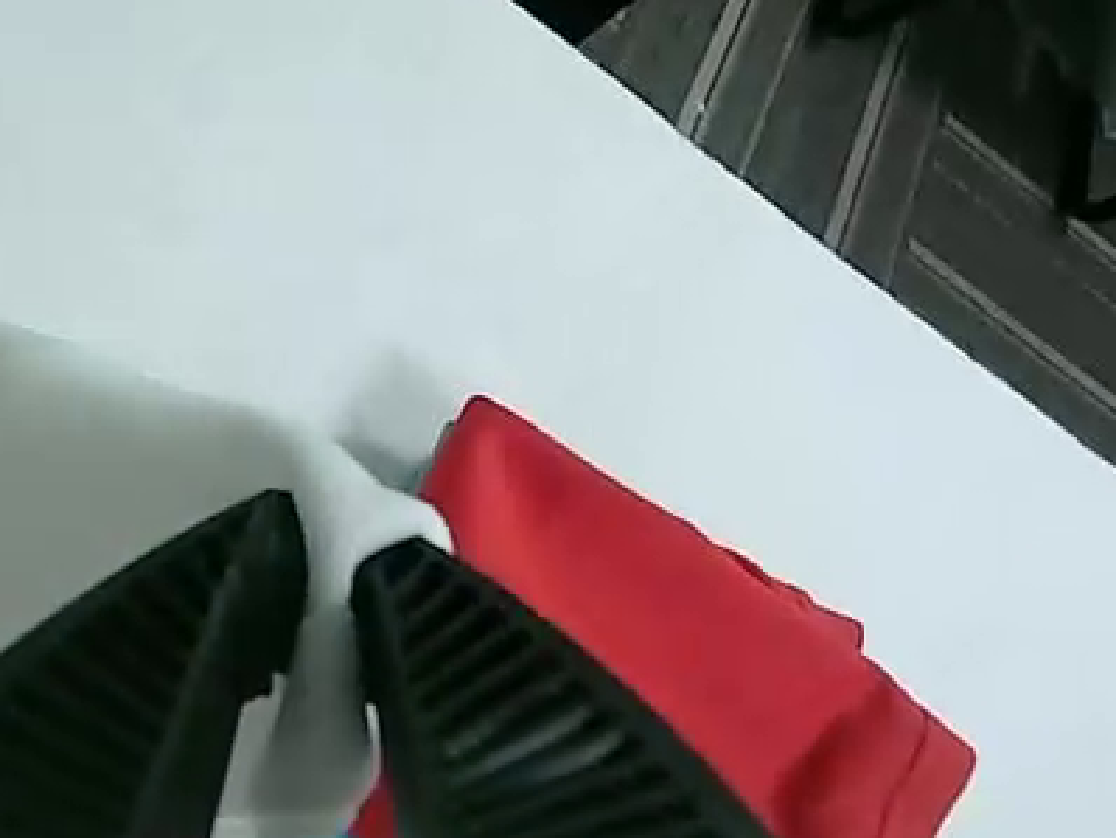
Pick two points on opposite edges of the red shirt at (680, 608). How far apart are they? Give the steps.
Physical span ≈ 17.7 cm
Edge pixels: (459, 412), (935, 834)
Span in the image = sqrt((935 - 459)^2 + (834 - 412)^2) = 636 px
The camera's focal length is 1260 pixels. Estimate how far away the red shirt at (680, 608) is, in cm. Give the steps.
Depth = focal length * physical span / span in the image = 1260 * 17.7 / 636 = 35.1 cm
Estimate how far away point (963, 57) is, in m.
1.917
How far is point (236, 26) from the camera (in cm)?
42.4
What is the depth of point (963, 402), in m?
0.508
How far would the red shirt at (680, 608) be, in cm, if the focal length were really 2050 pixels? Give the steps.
Depth = focal length * physical span / span in the image = 2050 * 17.7 / 636 = 57.1 cm
